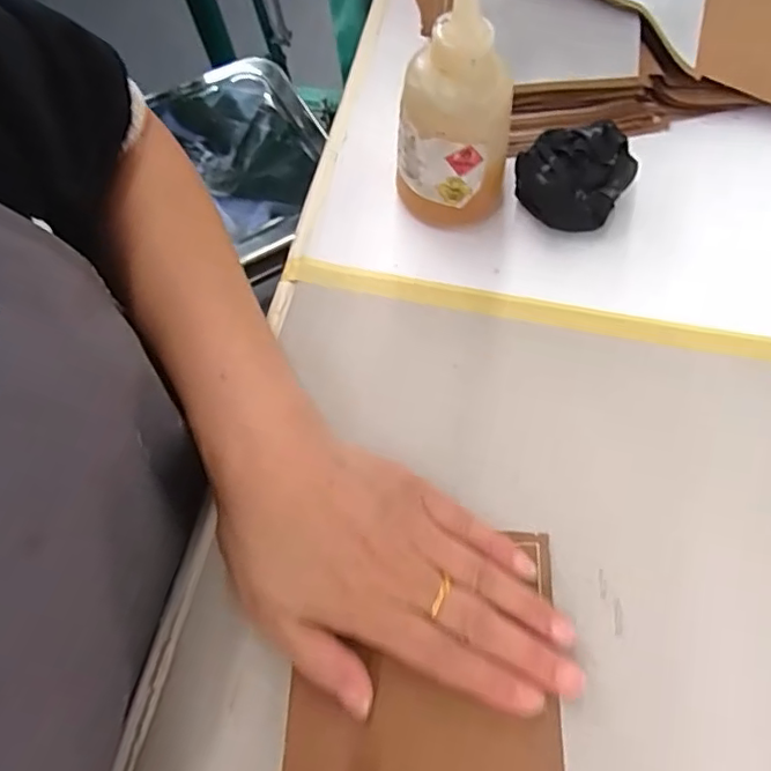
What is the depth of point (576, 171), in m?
0.356
